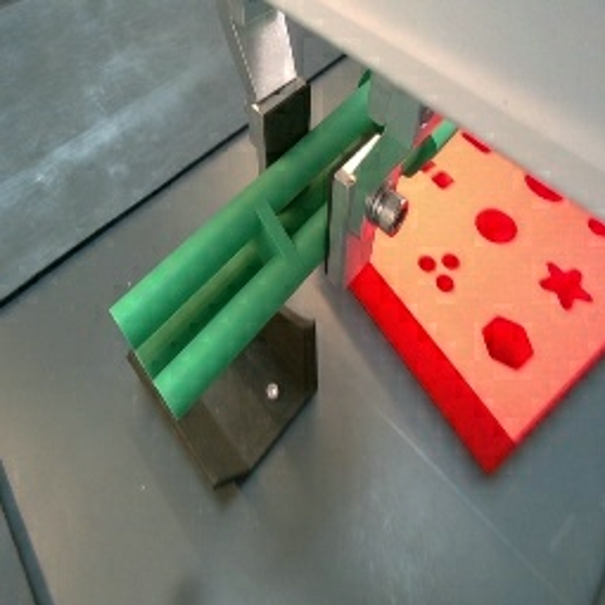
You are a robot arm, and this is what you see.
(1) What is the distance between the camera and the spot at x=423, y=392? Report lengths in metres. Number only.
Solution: 0.314
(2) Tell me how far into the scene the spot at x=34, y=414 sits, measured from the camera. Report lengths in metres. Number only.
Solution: 0.322
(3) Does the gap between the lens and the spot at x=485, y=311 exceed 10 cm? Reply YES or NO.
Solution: YES
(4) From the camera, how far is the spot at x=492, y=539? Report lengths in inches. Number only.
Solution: 10.2
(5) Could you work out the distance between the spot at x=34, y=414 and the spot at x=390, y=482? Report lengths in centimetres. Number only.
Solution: 30.9
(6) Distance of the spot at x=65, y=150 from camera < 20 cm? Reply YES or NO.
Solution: NO
